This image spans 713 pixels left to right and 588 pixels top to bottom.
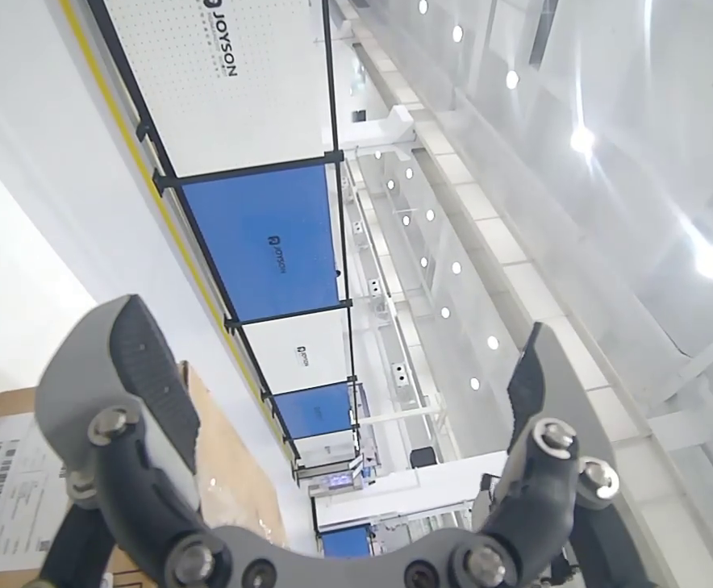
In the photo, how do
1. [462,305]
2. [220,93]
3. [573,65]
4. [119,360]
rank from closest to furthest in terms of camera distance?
[119,360], [220,93], [573,65], [462,305]

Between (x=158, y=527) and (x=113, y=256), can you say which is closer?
(x=158, y=527)

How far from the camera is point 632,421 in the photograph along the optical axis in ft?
14.029

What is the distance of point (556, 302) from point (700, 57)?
294.9 centimetres

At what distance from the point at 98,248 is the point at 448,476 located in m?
5.327

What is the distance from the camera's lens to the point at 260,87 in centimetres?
205.6

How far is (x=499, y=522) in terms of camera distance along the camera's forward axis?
2.70 inches

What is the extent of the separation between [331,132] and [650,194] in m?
3.391

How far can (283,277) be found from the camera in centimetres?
311.7

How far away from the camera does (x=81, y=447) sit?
75 mm

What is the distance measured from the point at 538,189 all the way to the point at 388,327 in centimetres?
319.5

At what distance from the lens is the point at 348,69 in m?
6.588

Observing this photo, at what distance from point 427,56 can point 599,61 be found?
3.180 meters

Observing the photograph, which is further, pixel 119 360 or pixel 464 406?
pixel 464 406

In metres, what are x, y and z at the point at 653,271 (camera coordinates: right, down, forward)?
(3.034, -0.229, 3.957)

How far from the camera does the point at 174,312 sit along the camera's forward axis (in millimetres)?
2289

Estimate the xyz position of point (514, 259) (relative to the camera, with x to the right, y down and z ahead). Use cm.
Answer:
(224.5, -48.9, 559.3)

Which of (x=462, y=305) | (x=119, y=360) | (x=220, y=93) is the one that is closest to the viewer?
(x=119, y=360)

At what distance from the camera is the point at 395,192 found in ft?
24.402

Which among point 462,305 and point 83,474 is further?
point 462,305

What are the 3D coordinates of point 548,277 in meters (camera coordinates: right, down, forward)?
(2.584, -0.223, 5.270)

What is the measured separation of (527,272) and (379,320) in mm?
2529

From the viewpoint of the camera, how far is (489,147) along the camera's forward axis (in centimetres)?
574.7
